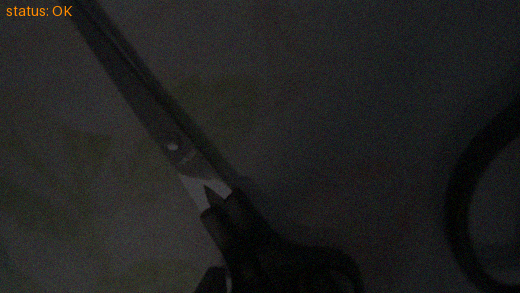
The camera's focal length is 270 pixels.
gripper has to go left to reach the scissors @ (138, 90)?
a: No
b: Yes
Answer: b
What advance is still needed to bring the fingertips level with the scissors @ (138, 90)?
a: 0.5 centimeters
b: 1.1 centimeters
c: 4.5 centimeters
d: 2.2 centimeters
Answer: d
